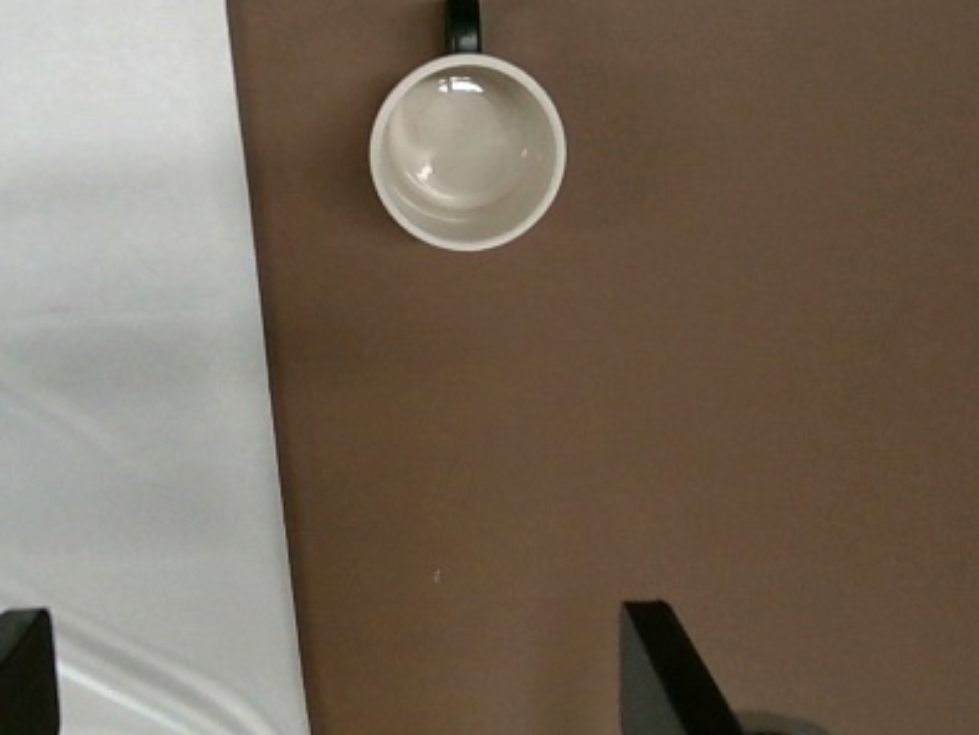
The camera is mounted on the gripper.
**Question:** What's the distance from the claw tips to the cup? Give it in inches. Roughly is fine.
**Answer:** 16 inches

